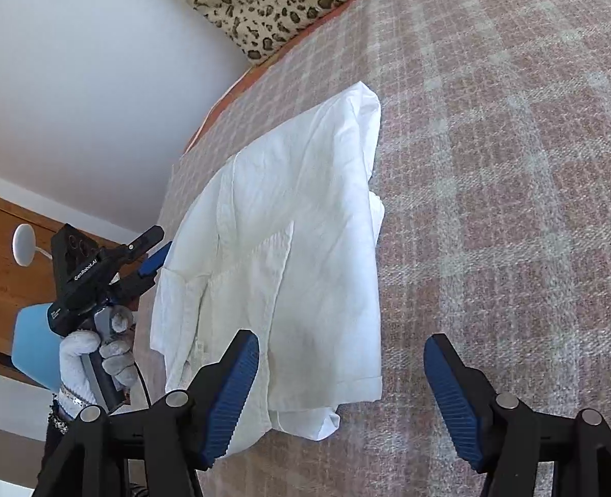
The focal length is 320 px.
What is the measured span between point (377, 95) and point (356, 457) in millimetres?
223

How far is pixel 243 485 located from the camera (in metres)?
0.185

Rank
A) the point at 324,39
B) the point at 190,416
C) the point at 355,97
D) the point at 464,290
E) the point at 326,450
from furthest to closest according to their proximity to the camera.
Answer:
the point at 324,39 → the point at 355,97 → the point at 326,450 → the point at 464,290 → the point at 190,416

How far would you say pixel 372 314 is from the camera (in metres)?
0.129

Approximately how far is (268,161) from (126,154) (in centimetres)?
97.5

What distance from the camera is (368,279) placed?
13.4 centimetres

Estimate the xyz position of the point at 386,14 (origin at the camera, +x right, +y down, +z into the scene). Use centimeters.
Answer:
(7.0, -22.3, 22.9)

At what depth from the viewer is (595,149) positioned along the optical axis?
8.4 cm

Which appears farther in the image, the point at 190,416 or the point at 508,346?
the point at 508,346

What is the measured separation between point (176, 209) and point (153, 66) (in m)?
0.371

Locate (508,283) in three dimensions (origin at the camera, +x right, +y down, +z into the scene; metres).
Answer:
(0.079, 0.013, 0.104)

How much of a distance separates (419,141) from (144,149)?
999 millimetres

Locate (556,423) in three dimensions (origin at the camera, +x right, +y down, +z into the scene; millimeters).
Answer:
(63, 45, 52)

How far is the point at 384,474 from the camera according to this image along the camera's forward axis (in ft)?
0.375

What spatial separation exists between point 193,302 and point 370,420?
18.5 centimetres

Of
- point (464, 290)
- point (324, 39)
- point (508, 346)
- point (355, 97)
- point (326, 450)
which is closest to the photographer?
point (508, 346)

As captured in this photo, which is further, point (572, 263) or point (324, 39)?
point (324, 39)

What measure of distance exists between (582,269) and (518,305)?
0.030m

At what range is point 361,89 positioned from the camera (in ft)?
0.602

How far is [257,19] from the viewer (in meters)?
0.388

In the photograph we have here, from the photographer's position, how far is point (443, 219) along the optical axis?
13.6 centimetres

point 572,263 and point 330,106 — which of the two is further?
point 330,106

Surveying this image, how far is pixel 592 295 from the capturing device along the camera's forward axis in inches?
2.99
